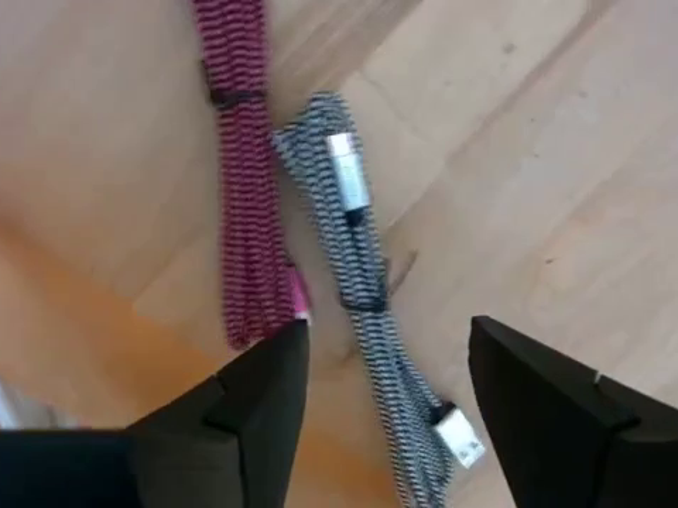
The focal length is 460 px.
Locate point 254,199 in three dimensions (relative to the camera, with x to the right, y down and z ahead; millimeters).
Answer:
(-28, -18, 155)

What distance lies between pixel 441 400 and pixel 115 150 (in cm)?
15.9

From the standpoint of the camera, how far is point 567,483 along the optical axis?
0.07m

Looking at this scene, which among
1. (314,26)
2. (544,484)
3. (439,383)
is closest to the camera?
(544,484)

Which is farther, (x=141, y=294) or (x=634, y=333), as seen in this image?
(x=634, y=333)

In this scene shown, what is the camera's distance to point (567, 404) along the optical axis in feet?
0.21

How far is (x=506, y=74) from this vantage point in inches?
6.51

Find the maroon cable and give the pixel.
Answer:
(247,184)

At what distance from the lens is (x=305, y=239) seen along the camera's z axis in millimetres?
171

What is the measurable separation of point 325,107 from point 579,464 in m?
0.13

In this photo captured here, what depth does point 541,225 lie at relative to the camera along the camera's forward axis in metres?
0.18

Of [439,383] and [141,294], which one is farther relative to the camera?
[439,383]

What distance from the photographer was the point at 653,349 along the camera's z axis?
196mm

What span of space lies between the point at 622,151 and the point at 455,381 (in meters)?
0.11

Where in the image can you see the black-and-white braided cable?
(362, 282)

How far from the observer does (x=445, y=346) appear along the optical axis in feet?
0.61

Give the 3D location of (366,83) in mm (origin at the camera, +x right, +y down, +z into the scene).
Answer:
(10, -60, 161)

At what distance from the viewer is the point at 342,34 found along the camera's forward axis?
157mm

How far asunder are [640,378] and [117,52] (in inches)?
9.67
